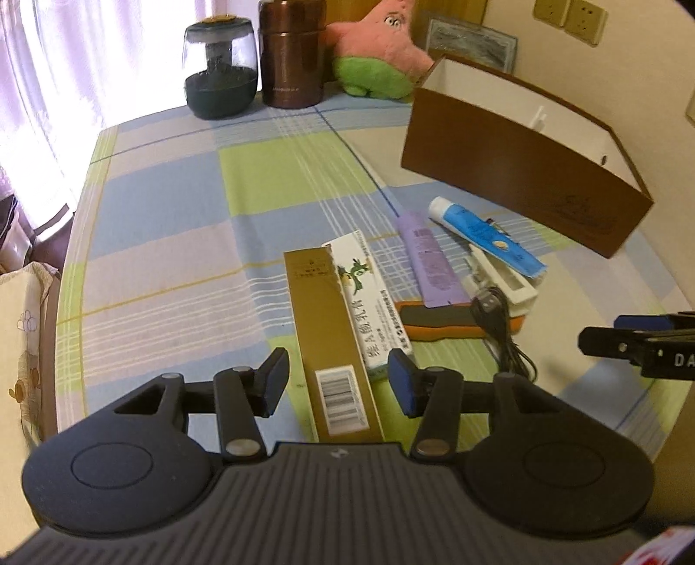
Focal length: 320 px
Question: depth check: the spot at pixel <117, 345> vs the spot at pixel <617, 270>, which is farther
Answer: It would be the spot at pixel <617, 270>.

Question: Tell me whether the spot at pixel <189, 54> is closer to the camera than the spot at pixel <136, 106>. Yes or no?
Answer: yes

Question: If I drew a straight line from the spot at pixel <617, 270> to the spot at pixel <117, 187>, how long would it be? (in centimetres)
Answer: Close to 70.3 cm.

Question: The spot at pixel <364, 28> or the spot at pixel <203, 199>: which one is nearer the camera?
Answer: Closer: the spot at pixel <203, 199>

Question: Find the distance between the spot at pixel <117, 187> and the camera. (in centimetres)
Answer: I'd say 34.6 cm.

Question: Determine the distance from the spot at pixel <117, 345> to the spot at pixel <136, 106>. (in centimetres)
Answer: Close to 132.4 cm.

